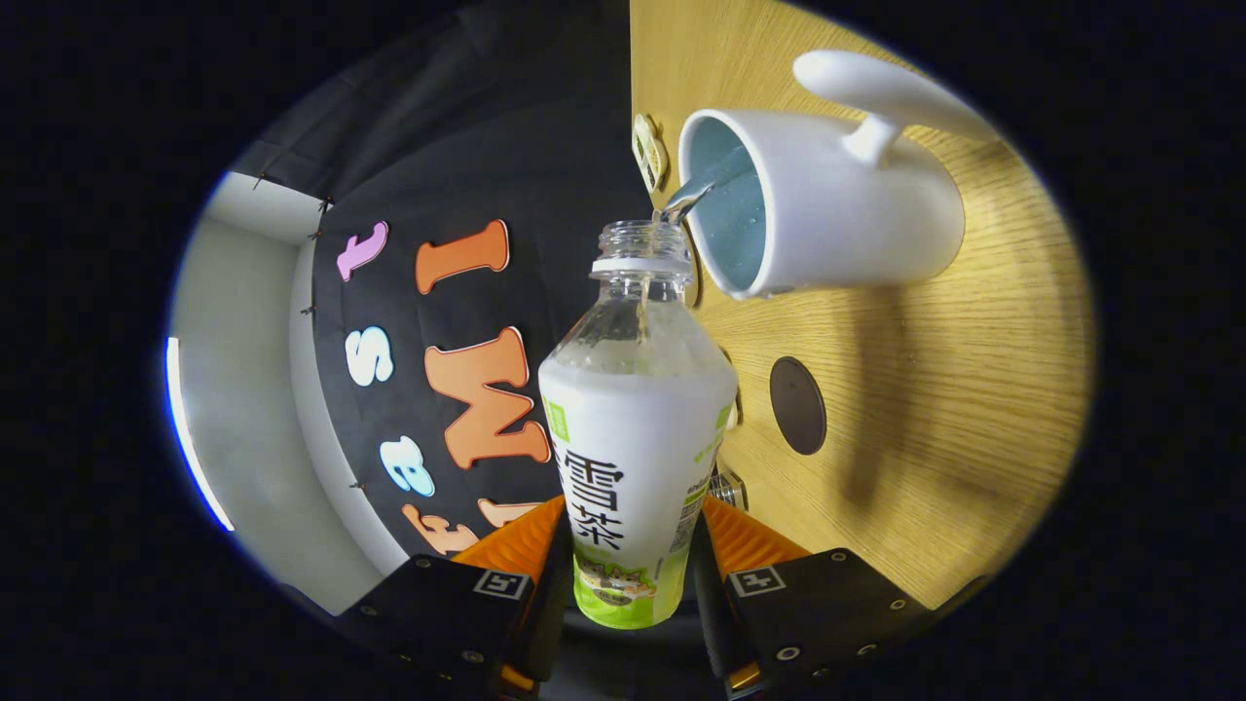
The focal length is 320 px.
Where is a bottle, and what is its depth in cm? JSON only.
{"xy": [638, 381], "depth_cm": 7.6}
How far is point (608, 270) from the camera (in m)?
0.087
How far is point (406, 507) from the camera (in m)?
0.789
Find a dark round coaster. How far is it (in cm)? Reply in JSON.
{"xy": [798, 405], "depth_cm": 26.3}
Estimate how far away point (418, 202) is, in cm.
69.2
